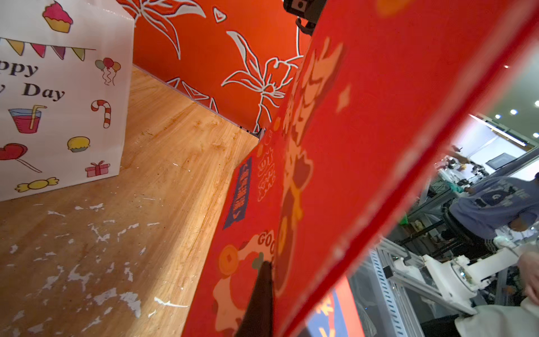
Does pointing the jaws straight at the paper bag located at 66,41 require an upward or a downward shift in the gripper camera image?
Up.
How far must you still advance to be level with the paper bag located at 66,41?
Around 17.5cm.
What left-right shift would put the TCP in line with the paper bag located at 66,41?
Left: 22.3cm.
